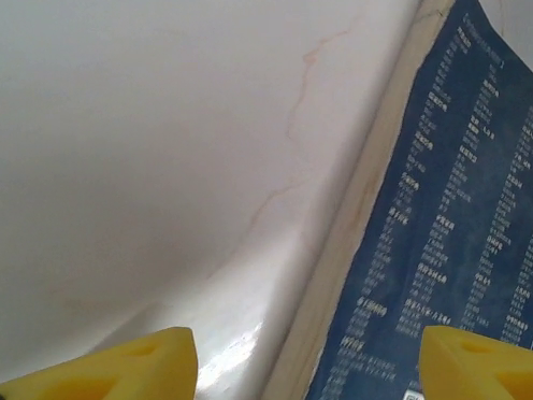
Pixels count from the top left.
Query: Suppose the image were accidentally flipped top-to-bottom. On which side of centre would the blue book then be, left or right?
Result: right
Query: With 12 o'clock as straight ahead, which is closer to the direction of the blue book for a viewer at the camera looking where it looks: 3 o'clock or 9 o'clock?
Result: 3 o'clock
